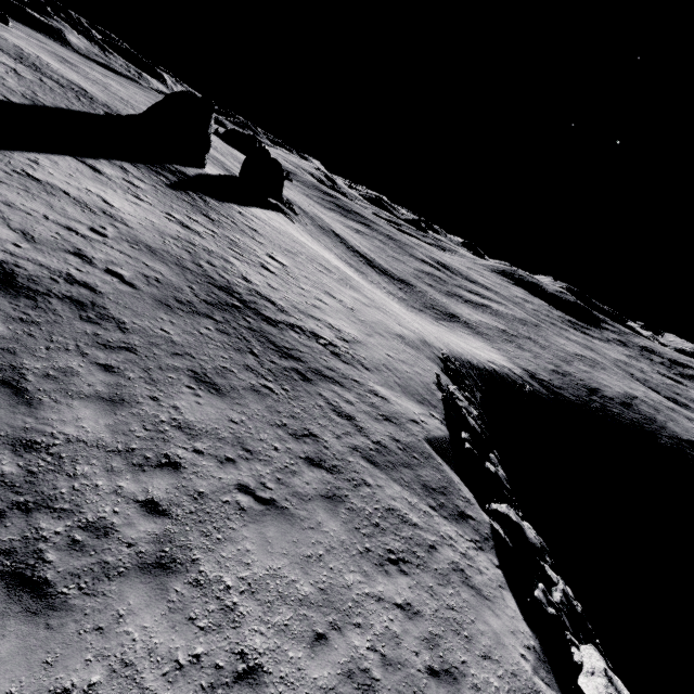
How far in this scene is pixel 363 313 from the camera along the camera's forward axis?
24.8 meters

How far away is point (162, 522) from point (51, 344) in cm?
554

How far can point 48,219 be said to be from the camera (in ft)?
43.4

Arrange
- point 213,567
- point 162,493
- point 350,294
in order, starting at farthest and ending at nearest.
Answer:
point 350,294 > point 162,493 > point 213,567

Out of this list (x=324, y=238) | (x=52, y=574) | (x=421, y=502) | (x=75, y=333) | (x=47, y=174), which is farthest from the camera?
(x=324, y=238)

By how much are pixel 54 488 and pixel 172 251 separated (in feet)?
42.1

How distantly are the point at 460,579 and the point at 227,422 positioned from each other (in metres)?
7.33

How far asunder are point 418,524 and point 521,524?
4.56m

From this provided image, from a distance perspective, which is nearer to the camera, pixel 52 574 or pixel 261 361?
pixel 52 574

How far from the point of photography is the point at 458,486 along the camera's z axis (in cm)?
1265

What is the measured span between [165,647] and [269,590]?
72.4 inches

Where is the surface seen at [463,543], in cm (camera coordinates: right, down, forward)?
(348, 587, 1035)

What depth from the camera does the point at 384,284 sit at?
227ft

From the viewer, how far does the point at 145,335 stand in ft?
35.1

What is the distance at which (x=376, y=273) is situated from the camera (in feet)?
241

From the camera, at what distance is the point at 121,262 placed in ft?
43.8

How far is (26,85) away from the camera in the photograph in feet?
83.6

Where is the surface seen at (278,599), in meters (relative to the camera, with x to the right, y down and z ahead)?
(-1.28, 4.70, 6.47)

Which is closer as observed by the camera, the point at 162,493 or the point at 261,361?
the point at 162,493

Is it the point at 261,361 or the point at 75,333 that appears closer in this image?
the point at 75,333

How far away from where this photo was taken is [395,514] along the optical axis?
9.68 meters

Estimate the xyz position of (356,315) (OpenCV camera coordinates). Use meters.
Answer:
(0.62, -2.16, 23.39)

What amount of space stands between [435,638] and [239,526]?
4.74m
